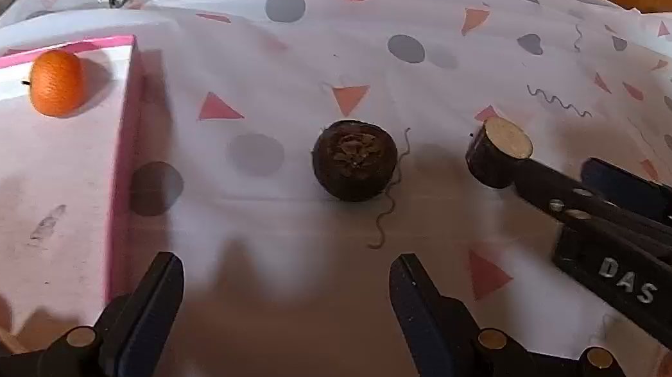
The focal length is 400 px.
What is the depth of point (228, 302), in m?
0.148
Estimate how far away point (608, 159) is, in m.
0.227
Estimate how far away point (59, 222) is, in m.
0.162
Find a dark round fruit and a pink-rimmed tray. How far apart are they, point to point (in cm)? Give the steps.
Dark round fruit: pixel (353, 154), depth ~ 18.3 cm
Pink-rimmed tray: pixel (36, 186), depth ~ 17.4 cm
Difference in the image plane ~ 16.0 cm
Depth difference = 18.3 - 17.4 = 0.9 cm
Distance = sqrt(difference in the image plane**2 + depth difference**2) = sqrt(16.0**2 + 0.9**2) = 16.0 cm
